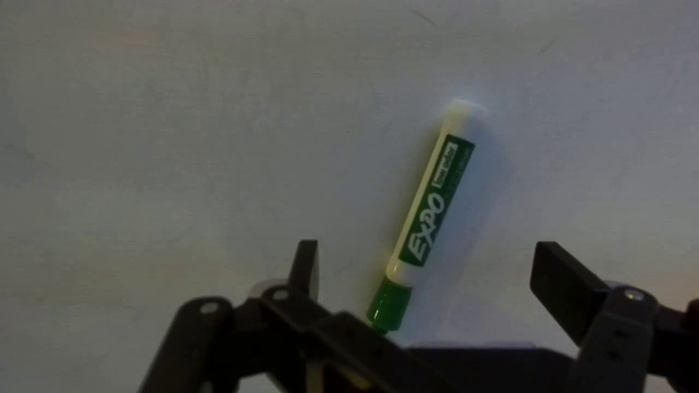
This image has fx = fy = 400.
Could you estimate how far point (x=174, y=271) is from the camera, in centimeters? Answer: 21.6 centimeters
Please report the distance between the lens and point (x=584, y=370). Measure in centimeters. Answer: 7.7 centimeters
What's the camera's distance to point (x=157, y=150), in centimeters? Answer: 20.7 centimeters
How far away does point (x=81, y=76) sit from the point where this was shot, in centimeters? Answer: 20.1 centimeters
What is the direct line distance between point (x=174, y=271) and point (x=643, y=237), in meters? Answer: 0.251 meters
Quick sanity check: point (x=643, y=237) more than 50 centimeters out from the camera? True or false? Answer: False
